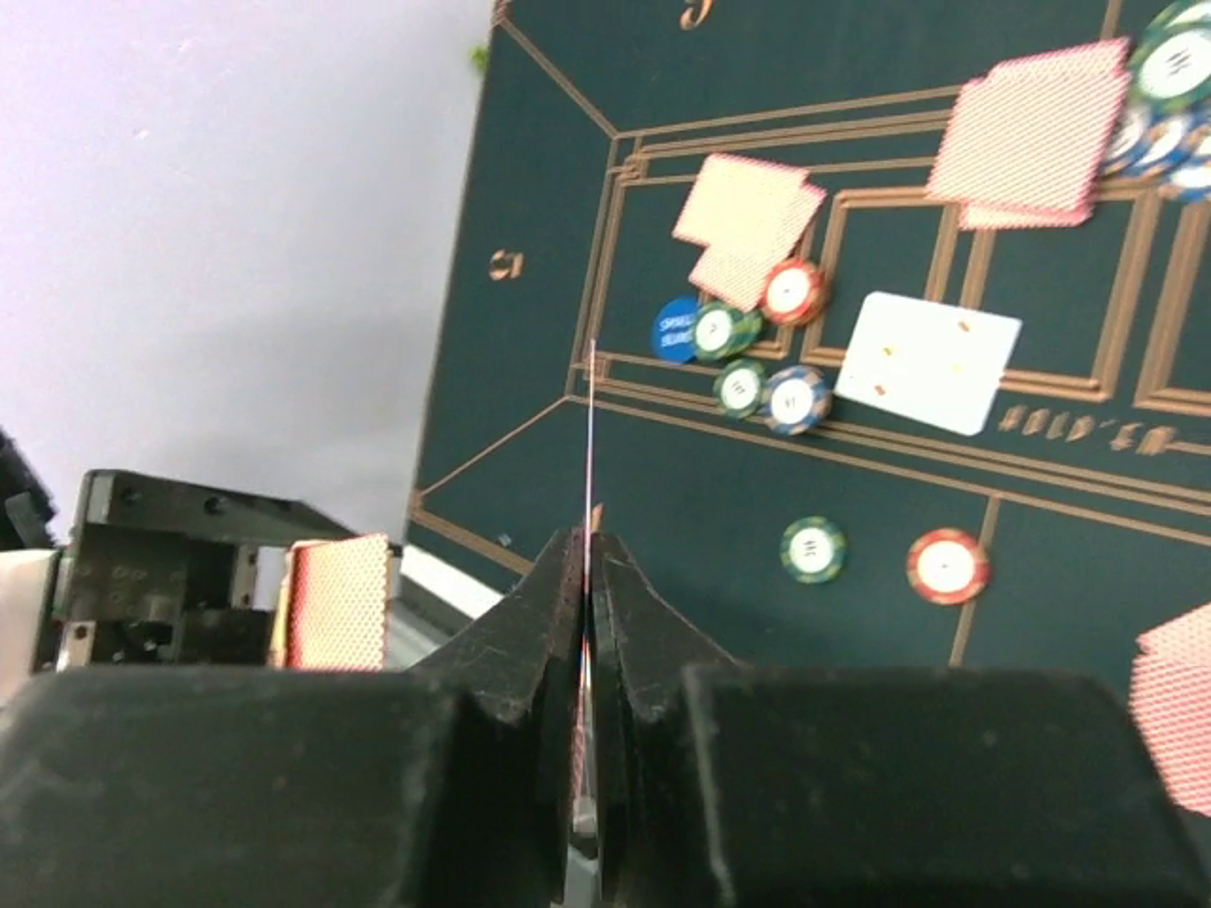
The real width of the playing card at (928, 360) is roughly 3.4 inches.
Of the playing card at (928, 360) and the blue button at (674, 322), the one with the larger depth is the blue button.
